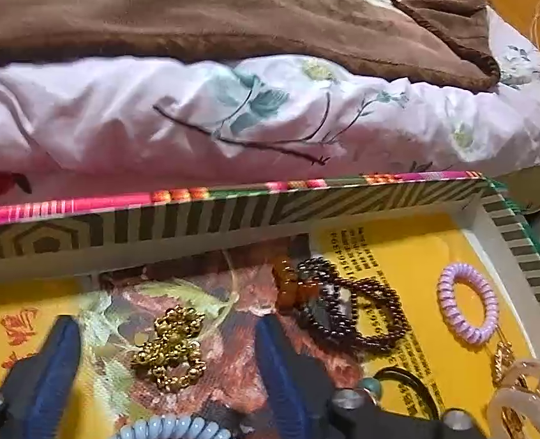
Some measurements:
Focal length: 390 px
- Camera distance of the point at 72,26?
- About 13.6 in from the camera.
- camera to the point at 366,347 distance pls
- Somewhere near 6.8 in.
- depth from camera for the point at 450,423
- Around 2.9 in.
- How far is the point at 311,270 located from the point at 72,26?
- Somewhere around 14.2 in.
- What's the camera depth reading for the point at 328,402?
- About 3.2 in from the camera.
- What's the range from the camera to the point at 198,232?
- 6.6 in.
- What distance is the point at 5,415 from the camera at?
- 2.4 in, roughly.
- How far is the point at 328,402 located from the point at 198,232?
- I'd say 4.1 in.
